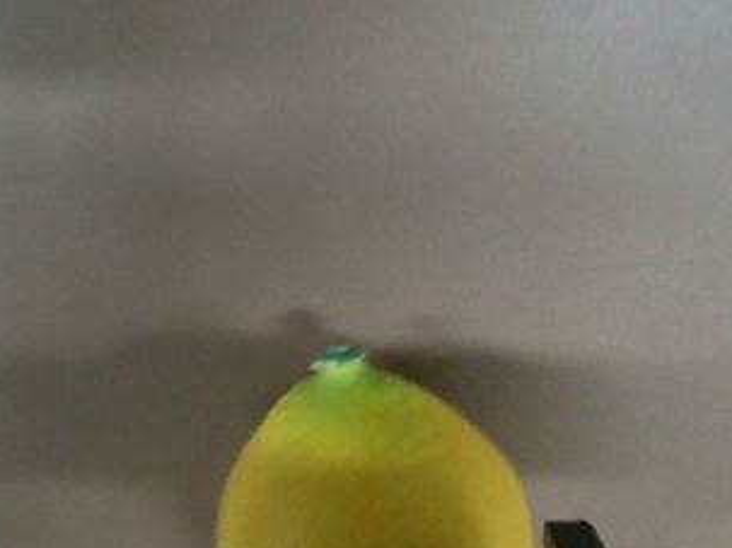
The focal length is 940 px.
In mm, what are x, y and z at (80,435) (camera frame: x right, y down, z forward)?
(-61, 34, 200)

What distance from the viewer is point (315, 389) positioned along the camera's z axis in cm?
17.0

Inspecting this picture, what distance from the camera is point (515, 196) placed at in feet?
0.582

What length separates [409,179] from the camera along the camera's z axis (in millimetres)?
177

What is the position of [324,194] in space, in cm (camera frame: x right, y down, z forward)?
(-0.8, -1.5, 17.8)

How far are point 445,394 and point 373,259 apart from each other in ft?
0.107

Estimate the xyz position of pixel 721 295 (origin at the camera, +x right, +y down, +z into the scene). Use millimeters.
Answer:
(68, 4, 184)

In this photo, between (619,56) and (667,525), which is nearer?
(619,56)

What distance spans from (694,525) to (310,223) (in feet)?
0.340

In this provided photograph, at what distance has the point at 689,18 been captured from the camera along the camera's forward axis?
0.164m

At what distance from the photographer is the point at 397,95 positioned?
171mm

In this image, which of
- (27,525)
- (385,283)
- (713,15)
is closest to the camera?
(713,15)

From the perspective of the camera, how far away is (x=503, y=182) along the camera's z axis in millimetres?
176

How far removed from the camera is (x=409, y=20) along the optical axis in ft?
0.543

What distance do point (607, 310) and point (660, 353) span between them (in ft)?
0.047

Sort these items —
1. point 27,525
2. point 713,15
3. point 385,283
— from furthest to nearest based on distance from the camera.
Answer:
point 27,525 → point 385,283 → point 713,15

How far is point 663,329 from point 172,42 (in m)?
0.109

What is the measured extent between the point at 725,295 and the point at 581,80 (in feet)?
0.170

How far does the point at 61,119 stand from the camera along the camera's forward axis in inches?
6.86

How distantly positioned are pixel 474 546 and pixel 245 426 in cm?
6.2

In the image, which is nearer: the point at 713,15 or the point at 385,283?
the point at 713,15

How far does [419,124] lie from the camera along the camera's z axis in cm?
17.3

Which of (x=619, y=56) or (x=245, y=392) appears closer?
(x=619, y=56)
